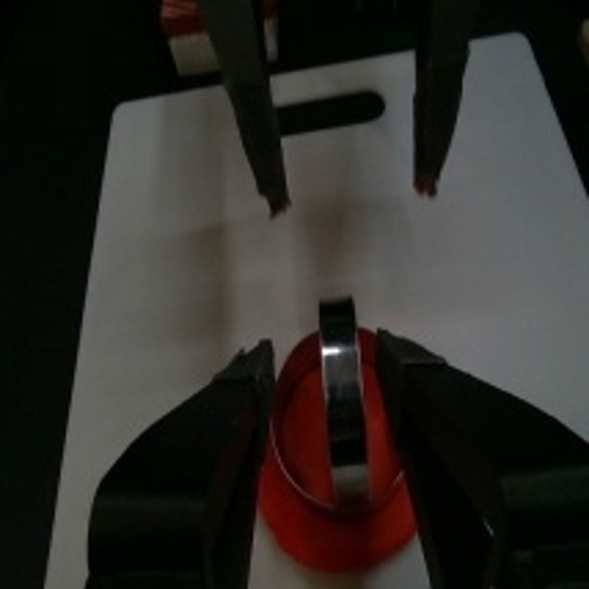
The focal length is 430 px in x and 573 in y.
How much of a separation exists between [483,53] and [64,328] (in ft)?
0.938

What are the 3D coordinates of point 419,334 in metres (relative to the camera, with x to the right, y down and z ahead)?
(0.063, 0.015, 0.216)

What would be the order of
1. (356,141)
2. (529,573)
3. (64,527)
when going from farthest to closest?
(356,141)
(64,527)
(529,573)

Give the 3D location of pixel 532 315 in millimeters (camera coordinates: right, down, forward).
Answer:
(120, 8, 213)

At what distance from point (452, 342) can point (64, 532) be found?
19.8cm

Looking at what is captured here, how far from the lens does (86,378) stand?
0.746ft

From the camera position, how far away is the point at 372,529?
171mm

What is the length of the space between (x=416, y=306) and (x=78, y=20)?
30.4 centimetres

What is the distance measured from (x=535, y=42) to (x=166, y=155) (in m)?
0.245

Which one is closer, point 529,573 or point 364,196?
point 529,573

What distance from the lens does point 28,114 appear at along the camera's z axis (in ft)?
0.999

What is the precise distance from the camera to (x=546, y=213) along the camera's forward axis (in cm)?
23.3

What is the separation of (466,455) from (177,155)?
239 mm

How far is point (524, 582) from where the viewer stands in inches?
2.62

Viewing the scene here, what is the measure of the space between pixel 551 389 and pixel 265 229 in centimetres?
15.9

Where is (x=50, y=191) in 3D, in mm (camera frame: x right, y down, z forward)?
(-155, -49, 277)

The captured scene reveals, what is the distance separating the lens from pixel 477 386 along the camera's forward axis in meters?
0.099

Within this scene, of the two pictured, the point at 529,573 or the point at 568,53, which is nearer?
the point at 529,573

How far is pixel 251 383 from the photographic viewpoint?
11.0 centimetres

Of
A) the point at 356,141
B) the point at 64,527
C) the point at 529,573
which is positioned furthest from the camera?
the point at 356,141

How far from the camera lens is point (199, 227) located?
0.833ft

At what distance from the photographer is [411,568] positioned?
0.588ft

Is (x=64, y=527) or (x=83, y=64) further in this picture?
(x=83, y=64)
